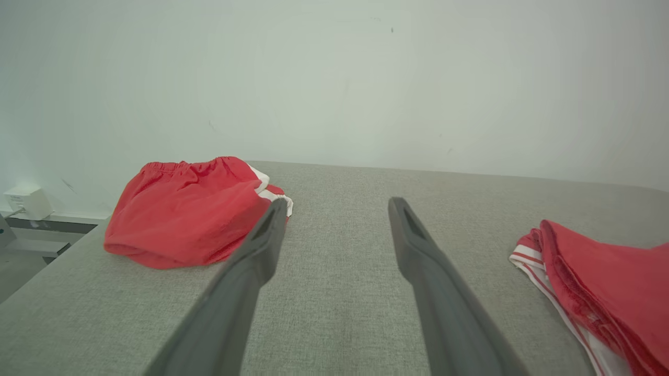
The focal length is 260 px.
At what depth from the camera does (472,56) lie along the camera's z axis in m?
0.523

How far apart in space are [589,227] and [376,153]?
16.31 inches

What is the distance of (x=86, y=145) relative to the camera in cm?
61.9

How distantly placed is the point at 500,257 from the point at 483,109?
0.441m

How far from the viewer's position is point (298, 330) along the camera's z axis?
0.195m

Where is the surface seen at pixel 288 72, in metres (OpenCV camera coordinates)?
(-0.101, -0.275, 0.542)

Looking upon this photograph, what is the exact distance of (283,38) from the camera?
513 millimetres

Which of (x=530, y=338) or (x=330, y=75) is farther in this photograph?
(x=330, y=75)

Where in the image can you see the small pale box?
(26, 201)

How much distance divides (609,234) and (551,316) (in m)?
0.205

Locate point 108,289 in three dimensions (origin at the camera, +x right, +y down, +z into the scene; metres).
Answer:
(-0.208, 0.083, 0.220)

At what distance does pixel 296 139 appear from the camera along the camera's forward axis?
609mm

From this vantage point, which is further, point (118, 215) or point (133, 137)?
point (133, 137)

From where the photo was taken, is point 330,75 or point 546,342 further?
point 330,75

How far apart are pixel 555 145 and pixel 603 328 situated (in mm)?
593

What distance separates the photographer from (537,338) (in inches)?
7.70

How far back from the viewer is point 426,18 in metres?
0.495

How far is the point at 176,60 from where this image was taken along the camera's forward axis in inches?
20.93
